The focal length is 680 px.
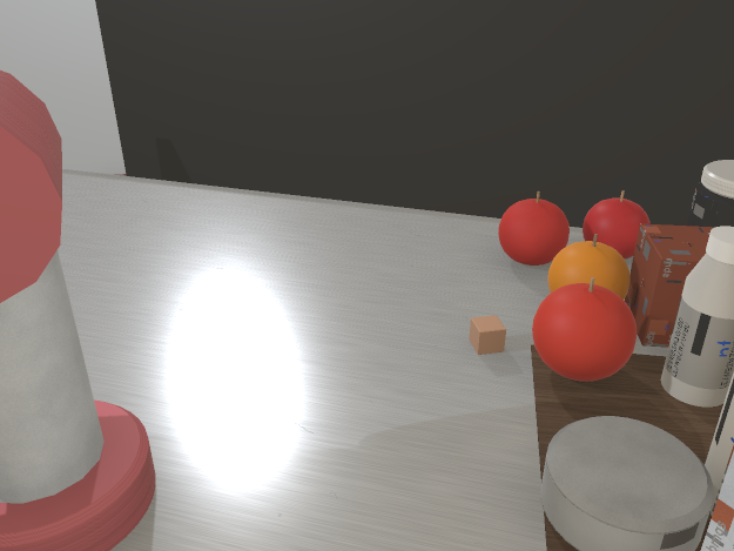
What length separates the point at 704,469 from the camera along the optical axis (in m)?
0.346

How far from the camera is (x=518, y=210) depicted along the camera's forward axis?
611 mm

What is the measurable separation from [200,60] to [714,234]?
829 mm

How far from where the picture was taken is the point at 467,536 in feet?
1.166

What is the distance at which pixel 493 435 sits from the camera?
1.395 ft

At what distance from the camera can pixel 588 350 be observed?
1.433 ft

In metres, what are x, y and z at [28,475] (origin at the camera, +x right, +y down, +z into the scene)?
(-0.161, 0.095, 0.329)

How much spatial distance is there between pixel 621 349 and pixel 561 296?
52 millimetres

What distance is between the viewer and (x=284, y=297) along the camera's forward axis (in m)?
0.582

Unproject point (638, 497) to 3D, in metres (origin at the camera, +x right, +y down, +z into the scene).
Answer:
(0.135, 0.110, 0.330)

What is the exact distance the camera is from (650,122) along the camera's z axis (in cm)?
88.2

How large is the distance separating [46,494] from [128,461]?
4.0 cm

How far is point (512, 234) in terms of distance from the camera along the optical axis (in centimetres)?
60.9

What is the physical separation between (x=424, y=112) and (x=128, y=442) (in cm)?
70.8

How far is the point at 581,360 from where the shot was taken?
1.444ft

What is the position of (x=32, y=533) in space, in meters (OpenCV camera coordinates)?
(-0.155, 0.120, 0.320)
